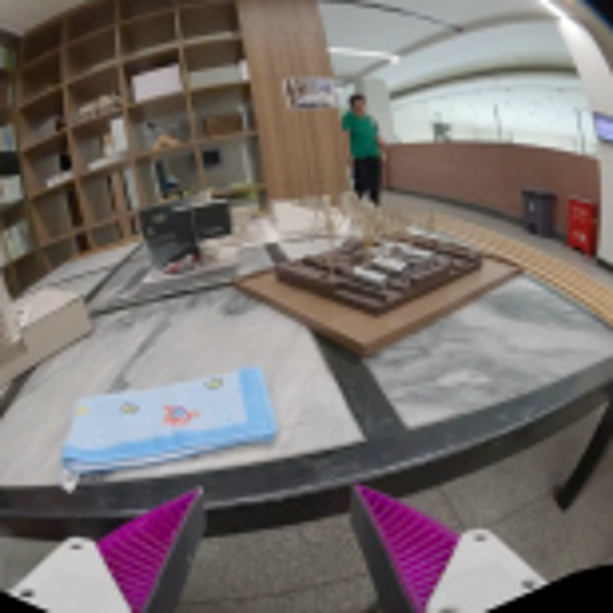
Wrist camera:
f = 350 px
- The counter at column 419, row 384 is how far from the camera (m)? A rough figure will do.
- Roughly 0.40 metres.
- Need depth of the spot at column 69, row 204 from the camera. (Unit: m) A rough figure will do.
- Roughly 3.19 metres.
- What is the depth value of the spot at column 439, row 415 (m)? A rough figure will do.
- Roughly 0.35 metres.
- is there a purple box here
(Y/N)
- N.
